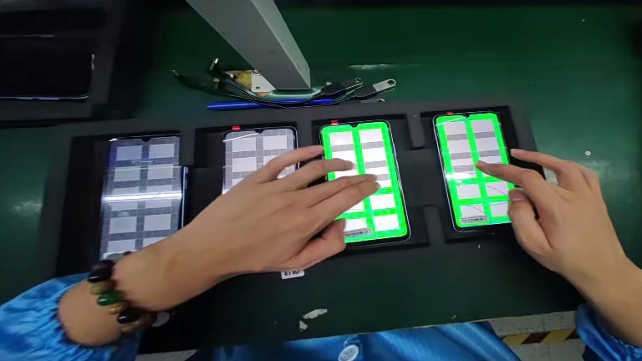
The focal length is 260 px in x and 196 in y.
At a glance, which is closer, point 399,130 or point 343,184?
point 343,184

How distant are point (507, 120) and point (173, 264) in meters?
0.340

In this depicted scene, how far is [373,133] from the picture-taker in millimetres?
274

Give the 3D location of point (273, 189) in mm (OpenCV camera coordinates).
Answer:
(-33, 8, 215)

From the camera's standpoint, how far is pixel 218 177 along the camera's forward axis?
0.309 metres

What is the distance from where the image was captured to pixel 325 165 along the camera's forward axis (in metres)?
0.213

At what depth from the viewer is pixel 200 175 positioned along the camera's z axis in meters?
0.316

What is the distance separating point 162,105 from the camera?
34.0 cm

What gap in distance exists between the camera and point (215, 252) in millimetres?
217

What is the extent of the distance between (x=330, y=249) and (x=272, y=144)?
0.154 meters

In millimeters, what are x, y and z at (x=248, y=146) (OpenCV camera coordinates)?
(-74, -49, 300)

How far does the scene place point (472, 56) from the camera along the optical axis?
0.282 metres

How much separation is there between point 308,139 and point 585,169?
10.62 inches

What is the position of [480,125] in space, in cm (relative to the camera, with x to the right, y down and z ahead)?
(17.5, -7.9, 25.1)

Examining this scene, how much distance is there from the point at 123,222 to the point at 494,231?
1.235ft

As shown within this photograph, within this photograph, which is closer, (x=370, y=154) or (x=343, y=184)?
(x=343, y=184)

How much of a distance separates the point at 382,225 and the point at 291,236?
100 millimetres

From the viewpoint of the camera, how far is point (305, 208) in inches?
8.29

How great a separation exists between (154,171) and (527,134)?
1.308 ft

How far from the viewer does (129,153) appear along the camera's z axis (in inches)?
12.80
